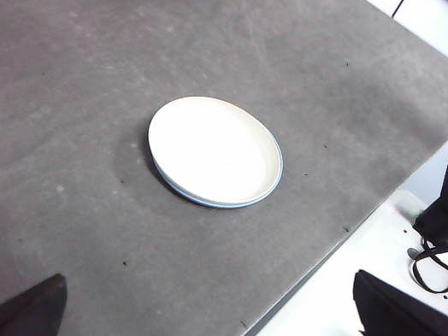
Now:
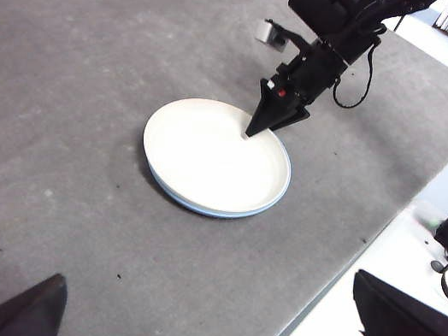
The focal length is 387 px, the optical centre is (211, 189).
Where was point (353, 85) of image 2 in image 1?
[347, 76]
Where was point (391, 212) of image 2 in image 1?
[374, 202]
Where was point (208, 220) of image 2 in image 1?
[205, 211]
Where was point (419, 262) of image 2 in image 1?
[397, 250]
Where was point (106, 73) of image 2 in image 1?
[109, 70]
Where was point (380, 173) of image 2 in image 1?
[366, 165]
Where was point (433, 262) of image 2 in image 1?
[409, 250]
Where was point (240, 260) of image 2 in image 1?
[233, 248]
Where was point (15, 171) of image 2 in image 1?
[30, 168]
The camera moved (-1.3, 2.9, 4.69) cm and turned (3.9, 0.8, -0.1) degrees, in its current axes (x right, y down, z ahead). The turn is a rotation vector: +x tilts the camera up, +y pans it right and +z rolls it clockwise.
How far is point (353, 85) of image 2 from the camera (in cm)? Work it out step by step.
Same point in image 1: (347, 76)
Lens distortion: small
With the camera's turn undone = (347, 76) rotated by (-3.9, -0.8, 0.1) degrees = (339, 105)
Disparity in y = 105 - 85 = 20 px
Pixels from centre = 105 - 189 = -84 px
Depth = (focal length * move down - pixels from centre * move ahead) / disparity = (387 * 2.9 - (-84) * 4.69) / 20 = (1122.3 - (-393.96)) / 20 = 1516.26 / 20 = 75.8 cm
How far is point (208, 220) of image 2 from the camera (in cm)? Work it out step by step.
Same point in image 1: (205, 211)
Lens distortion: small
With the camera's turn undone = (205, 211) rotated by (-3.9, -0.8, 0.1) degrees = (199, 238)
Disparity in y = 238 - 220 = 18 px
Pixels from centre = 238 - 189 = 49 px
Depth = (focal length * move down - pixels from centre * move ahead) / disparity = (387 * 2.9 - 49 * 4.69) / 18 = (1122.3 - 229.81) / 18 = 892.49 / 18 = 49.6 cm
